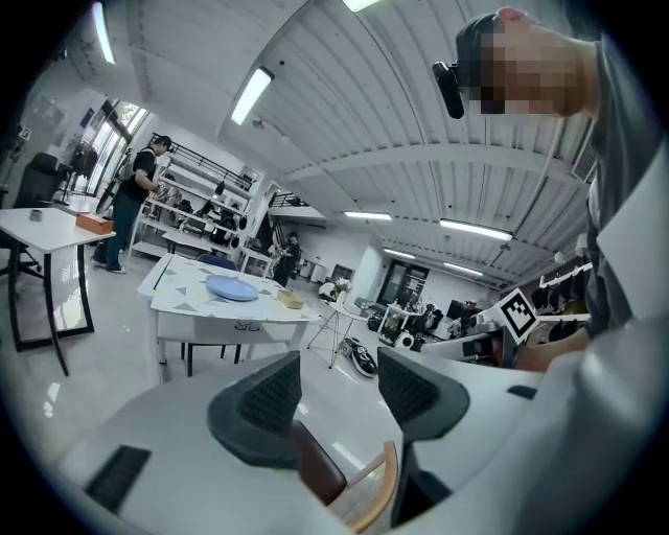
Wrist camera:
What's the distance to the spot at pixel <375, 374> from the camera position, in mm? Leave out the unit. 1663
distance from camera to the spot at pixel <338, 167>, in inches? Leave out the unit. 96.0
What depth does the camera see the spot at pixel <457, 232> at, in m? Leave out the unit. 3.015
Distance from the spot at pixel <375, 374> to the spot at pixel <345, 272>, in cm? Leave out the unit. 392.1
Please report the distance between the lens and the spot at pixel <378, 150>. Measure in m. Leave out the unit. 1.877
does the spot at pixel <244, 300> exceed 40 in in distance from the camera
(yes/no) No
